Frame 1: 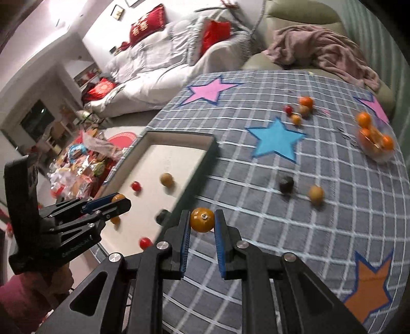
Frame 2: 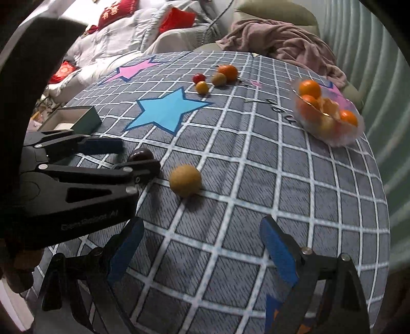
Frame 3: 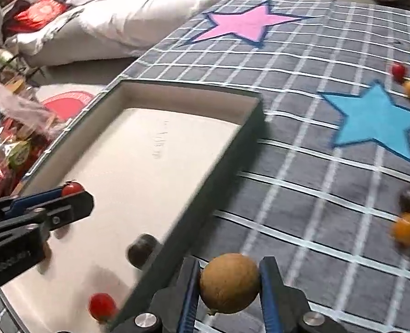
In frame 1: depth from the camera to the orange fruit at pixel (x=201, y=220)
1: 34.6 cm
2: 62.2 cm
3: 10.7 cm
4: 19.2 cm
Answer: 3
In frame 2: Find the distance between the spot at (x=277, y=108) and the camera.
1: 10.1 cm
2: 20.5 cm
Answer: 2
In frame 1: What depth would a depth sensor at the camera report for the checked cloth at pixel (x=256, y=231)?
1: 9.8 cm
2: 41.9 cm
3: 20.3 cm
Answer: 3
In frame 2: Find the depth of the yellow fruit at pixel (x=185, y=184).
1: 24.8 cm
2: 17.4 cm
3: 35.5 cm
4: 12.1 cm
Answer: 4
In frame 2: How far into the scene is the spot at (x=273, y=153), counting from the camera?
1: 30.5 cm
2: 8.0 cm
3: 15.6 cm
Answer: 3
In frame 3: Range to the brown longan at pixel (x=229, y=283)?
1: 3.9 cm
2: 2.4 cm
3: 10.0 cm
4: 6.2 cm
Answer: 3
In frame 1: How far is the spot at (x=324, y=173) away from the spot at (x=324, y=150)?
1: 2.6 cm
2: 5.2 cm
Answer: 2
